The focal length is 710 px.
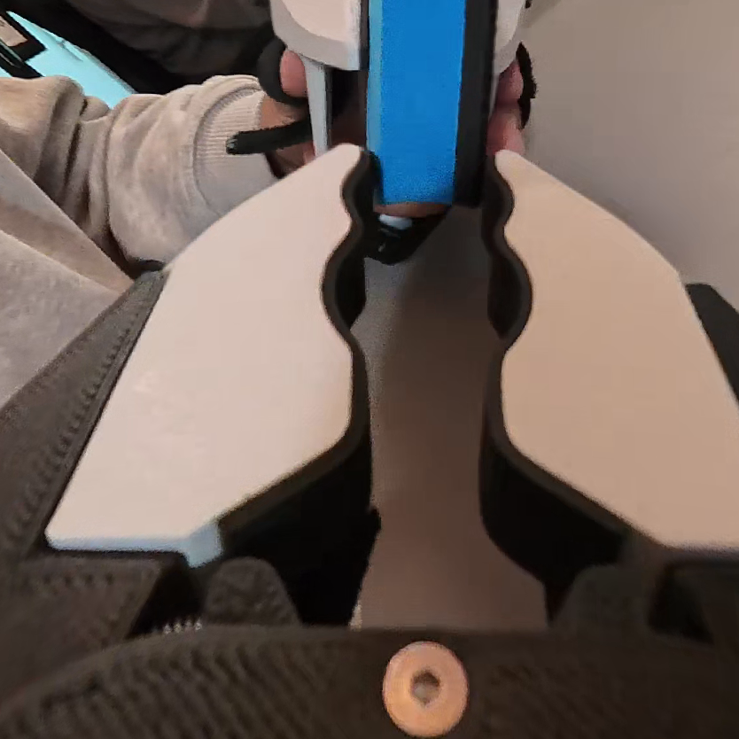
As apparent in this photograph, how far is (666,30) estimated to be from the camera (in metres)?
0.273

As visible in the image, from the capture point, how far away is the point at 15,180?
369 mm

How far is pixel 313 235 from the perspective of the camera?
0.337ft

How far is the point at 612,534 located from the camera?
0.070m

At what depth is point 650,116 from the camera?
0.833ft

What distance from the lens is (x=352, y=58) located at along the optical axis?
15.0 cm

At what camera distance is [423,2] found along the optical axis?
10.9 cm

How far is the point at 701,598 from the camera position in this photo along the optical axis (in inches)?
2.56
